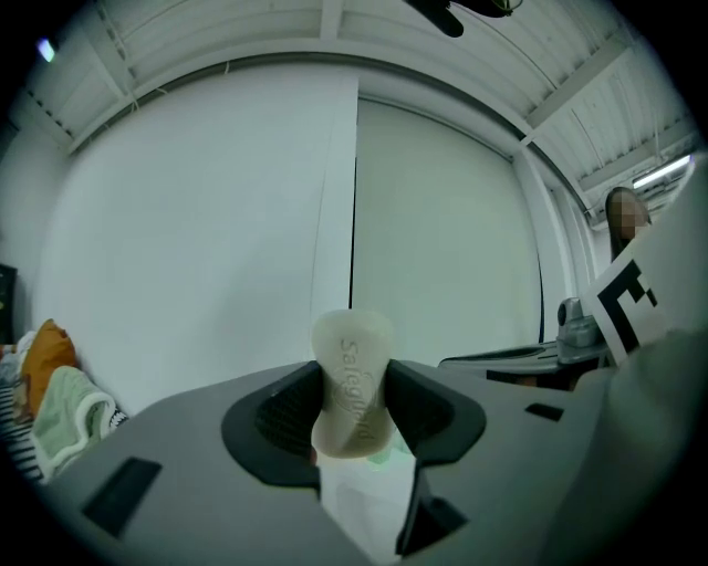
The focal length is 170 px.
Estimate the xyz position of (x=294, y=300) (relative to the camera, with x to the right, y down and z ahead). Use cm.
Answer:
(-15.3, 4.7, 41.1)

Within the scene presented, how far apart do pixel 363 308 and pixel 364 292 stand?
0.206ft

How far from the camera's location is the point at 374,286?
25.14 inches

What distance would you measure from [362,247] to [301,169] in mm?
362

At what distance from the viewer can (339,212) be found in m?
0.480

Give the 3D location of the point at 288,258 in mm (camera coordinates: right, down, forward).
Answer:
(-178, -63, 427)

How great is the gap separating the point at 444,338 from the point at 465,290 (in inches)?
10.55

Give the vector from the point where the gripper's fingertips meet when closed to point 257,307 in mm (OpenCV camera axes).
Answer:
(-258, 14, 279)

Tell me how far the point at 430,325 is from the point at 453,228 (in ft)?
1.732

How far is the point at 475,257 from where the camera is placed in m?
0.792

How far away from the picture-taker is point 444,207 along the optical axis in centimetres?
80.9

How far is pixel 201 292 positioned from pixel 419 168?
3.815 ft

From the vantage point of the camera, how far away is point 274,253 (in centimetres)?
42.2

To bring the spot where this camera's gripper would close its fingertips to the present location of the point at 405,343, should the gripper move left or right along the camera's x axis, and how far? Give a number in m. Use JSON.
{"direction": "right", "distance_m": 0.192}

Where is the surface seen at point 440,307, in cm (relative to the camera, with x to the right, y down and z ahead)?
(38.1, 11.7, 68.8)

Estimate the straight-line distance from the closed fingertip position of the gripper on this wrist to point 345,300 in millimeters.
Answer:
327

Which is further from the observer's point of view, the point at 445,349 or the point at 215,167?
the point at 445,349

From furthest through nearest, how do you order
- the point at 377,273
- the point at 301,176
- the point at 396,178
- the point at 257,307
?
the point at 396,178 > the point at 377,273 > the point at 301,176 > the point at 257,307

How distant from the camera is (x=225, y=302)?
0.375m

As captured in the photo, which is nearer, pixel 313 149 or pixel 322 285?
pixel 322 285

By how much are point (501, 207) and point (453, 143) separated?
0.644m

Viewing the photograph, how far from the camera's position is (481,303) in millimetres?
749

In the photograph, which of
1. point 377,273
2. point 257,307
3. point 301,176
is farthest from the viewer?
point 377,273

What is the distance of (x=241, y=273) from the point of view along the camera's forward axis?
39.7 centimetres

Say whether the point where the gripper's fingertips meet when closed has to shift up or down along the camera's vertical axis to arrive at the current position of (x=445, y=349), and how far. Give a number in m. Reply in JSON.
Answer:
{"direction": "down", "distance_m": 0.250}

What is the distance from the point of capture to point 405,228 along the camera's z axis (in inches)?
28.51

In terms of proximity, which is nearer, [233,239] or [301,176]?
[233,239]
